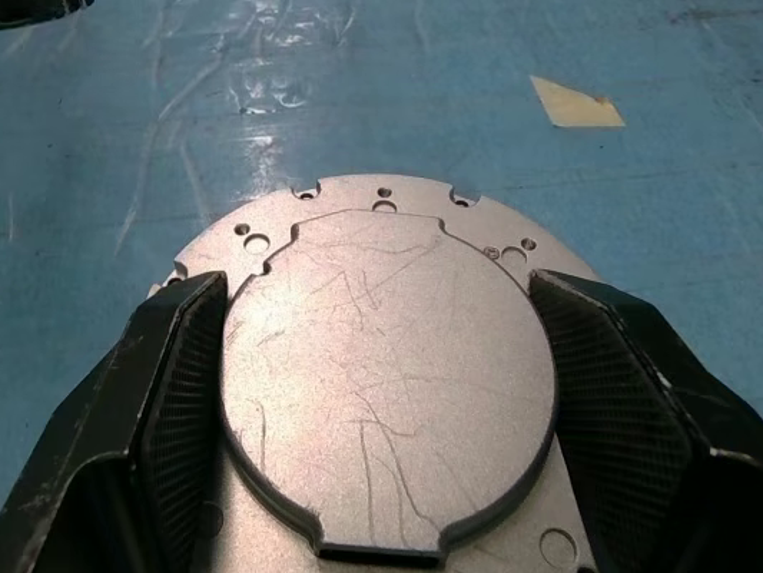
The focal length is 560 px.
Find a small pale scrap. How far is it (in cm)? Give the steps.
Position in the image: (570, 109)
Edge pixels: (539, 99), (623, 124)
Apparent span = √((623 − 539)² + (124 − 99)²) = 88 px
Real span ≈ 2.9 cm
Distance = focal length × real span ÷ apparent span = 560 × 2.9 ÷ 88 = 18.5 cm
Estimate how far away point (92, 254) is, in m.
0.161
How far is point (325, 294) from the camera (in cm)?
9.5
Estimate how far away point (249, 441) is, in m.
0.077
